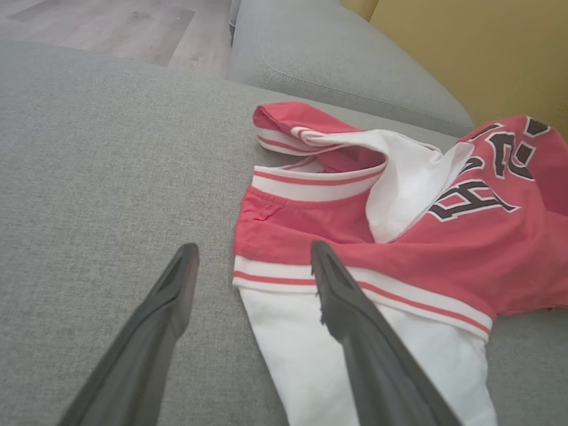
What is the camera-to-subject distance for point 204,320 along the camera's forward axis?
0.139 metres

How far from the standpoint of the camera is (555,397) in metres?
0.180

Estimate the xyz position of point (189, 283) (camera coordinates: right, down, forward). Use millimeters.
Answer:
(-29, 22, 87)

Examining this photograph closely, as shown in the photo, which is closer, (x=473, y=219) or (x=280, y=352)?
(x=280, y=352)

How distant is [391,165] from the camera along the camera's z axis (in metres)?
0.203

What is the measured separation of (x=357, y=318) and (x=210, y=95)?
302mm

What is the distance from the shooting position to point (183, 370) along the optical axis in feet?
0.403

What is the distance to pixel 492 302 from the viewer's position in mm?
187

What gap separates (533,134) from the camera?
26.2 cm

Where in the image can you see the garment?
(466,248)

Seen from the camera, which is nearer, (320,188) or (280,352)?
(280,352)

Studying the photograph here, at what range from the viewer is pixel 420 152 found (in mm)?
249

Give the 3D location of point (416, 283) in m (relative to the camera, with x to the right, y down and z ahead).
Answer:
(0.079, 0.043, 0.179)

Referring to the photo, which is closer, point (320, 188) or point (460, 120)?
point (320, 188)

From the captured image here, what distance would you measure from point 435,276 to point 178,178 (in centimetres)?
17.7

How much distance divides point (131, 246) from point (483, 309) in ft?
0.685

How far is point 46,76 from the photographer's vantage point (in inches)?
9.89

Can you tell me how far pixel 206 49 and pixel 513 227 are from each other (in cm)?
165.4
